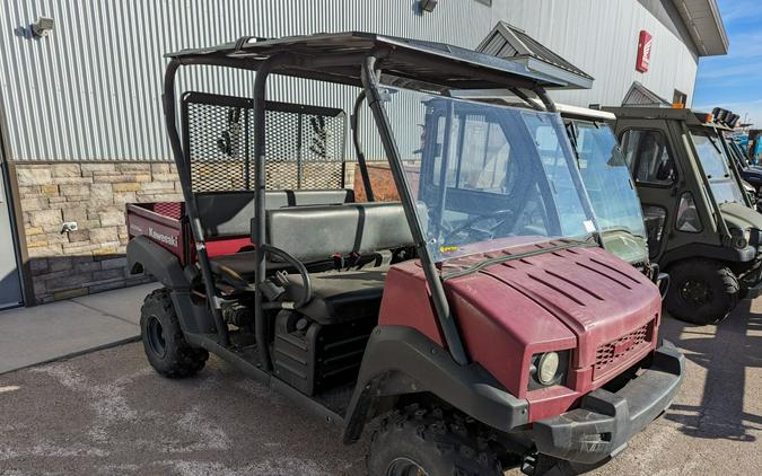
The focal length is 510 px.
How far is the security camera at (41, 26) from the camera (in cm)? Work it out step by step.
Edges: (30, 26), (54, 26)
Actual span ≈ 22.4 cm
Span in pixels = 54 - 30 = 24 px
Distance from the camera = focal length * actual span / span in pixels = 510 * 22.4 / 24 = 476.0 cm
